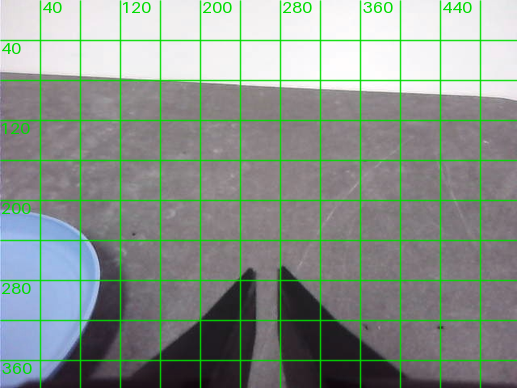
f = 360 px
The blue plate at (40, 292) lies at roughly 26.3 cm from the camera.
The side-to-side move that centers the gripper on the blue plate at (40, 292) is 16.2 cm to the left.
